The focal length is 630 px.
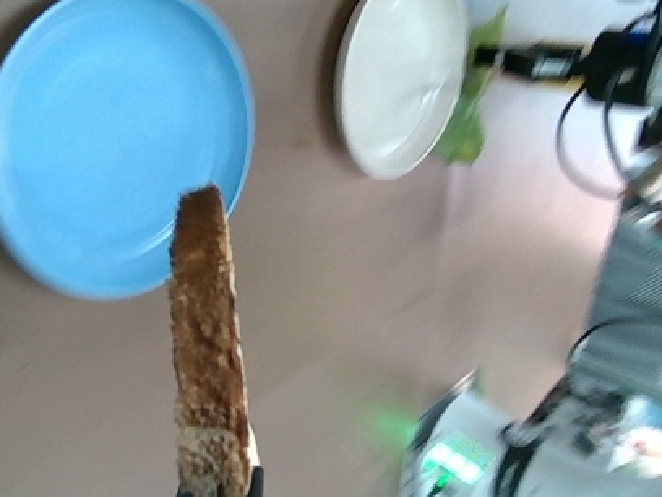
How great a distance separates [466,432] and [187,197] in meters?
0.92

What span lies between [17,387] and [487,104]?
0.66 meters

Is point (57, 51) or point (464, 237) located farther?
point (464, 237)

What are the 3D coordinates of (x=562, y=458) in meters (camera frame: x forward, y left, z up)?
(0.952, -0.337, -0.309)

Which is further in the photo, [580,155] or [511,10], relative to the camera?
[580,155]

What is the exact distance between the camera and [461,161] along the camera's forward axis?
2.625 feet

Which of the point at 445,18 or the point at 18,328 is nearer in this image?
the point at 18,328

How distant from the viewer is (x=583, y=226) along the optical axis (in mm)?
1352

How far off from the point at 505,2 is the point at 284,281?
453 mm

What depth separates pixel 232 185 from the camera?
0.48 m

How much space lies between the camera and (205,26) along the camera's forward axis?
0.41 m

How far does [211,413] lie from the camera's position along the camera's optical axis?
12.5 centimetres

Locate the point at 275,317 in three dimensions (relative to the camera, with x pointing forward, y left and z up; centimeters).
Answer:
(61.2, 5.6, -6.8)

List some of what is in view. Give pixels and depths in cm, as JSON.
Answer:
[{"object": "bare blue plate", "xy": [117, 138], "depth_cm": 40.4}, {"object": "toast", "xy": [203, 340], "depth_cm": 12.5}]

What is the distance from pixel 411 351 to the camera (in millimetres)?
882

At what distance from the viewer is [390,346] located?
2.717ft

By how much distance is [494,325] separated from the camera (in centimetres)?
111.4

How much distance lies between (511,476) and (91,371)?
28.00 inches
